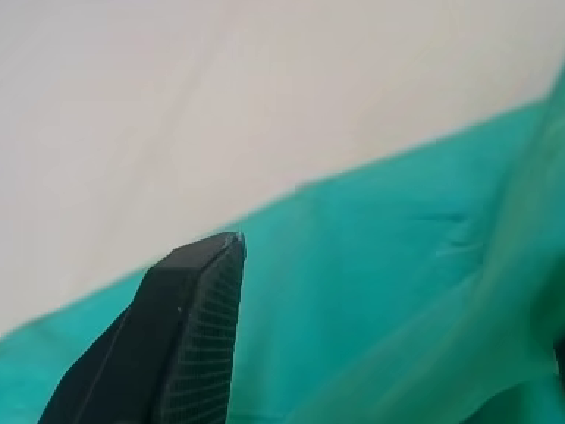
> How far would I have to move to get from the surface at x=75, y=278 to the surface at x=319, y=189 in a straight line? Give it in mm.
Approx. 103mm.
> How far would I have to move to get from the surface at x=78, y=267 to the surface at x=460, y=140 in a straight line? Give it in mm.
Approx. 156mm.
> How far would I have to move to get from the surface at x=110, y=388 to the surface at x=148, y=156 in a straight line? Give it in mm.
Approx. 217mm.
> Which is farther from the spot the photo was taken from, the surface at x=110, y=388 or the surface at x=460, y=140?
The surface at x=460, y=140.
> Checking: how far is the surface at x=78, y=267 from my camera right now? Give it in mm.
Approx. 239mm.
